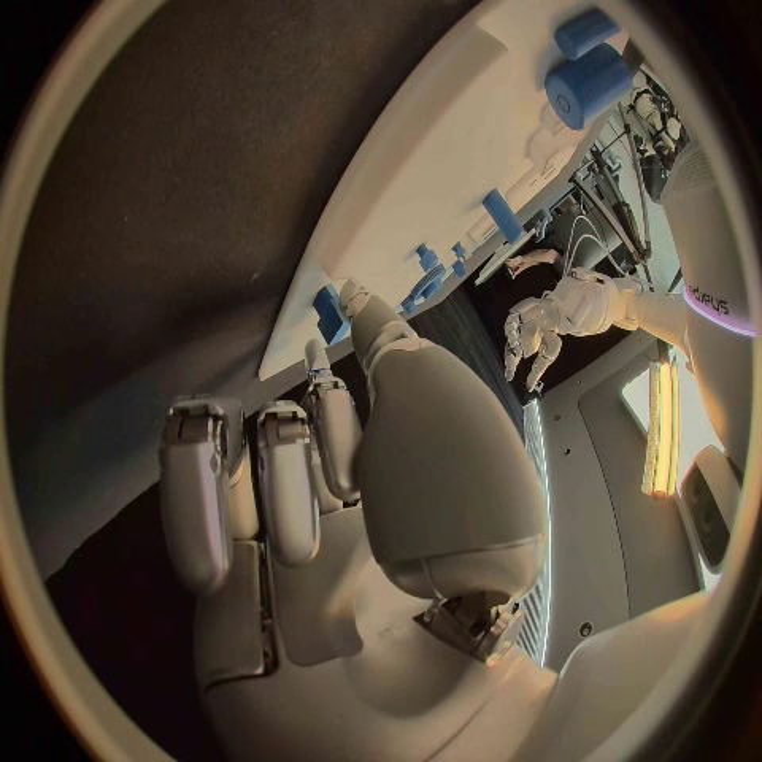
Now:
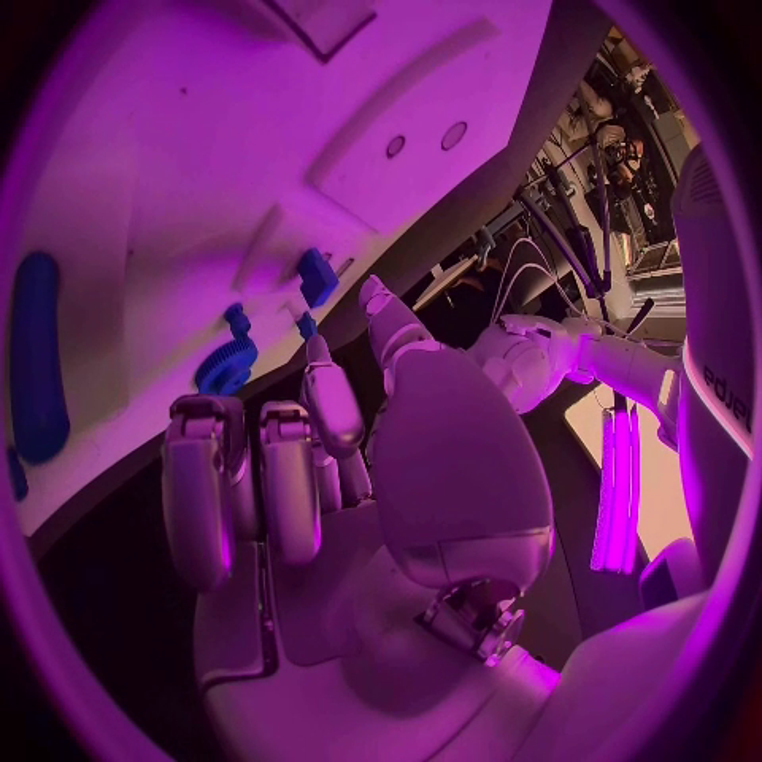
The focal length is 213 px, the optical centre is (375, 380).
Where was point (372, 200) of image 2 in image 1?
[514, 204]
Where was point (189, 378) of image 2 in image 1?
[414, 283]
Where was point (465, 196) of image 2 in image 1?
[541, 192]
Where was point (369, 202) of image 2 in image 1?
[513, 205]
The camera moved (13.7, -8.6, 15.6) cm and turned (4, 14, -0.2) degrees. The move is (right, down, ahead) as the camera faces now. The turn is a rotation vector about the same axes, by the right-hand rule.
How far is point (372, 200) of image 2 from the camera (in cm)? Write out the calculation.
Match in image 1: (514, 204)
Lens distortion: too large to triangulate
Depth: about 12.1 cm
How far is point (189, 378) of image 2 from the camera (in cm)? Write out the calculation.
Match in image 1: (414, 283)
Lens distortion: too large to triangulate
Depth: about 13.6 cm
